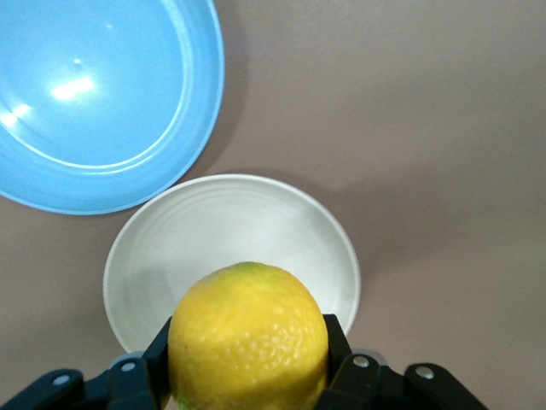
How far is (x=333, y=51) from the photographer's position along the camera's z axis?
0.233m

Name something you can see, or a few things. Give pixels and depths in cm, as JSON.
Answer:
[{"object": "beige plate", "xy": [256, 226], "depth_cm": 26.4}, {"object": "lemon", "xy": [248, 335], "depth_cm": 11.4}, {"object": "blue plate", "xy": [102, 94], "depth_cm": 23.2}]

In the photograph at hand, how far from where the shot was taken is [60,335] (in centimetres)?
29.3

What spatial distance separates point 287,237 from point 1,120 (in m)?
0.221

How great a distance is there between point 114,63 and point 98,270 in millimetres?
165

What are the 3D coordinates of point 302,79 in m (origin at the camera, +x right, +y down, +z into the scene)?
(0.020, -0.092, 0.238)

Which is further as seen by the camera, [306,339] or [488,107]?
[488,107]

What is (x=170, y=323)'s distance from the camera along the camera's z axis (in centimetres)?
14.2

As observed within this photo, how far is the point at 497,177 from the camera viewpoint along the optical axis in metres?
0.270

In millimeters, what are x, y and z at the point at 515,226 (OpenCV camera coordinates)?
(210, 18, 285)

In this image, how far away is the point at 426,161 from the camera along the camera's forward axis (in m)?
0.263

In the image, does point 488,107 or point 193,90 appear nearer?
point 193,90

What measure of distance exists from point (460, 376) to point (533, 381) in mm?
77

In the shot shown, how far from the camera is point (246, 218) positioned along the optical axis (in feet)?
0.858

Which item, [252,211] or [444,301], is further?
[444,301]

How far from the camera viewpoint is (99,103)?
9.19 inches

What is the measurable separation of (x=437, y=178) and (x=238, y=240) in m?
0.169

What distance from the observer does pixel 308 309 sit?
129mm
